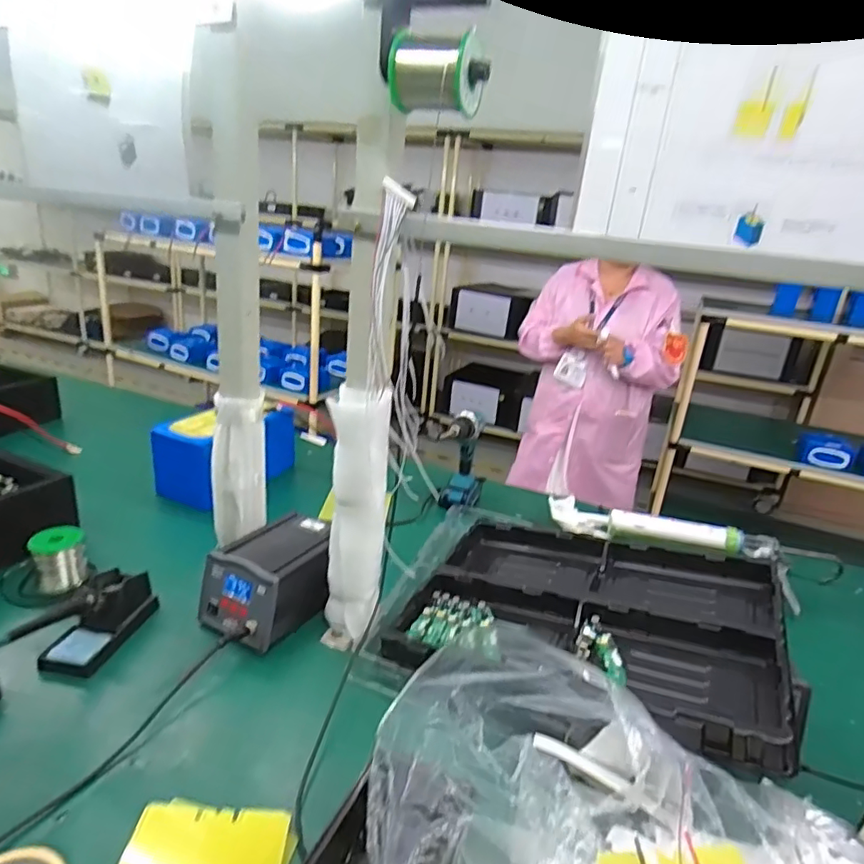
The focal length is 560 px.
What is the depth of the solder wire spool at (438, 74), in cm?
53.3
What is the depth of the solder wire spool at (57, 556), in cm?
87.5
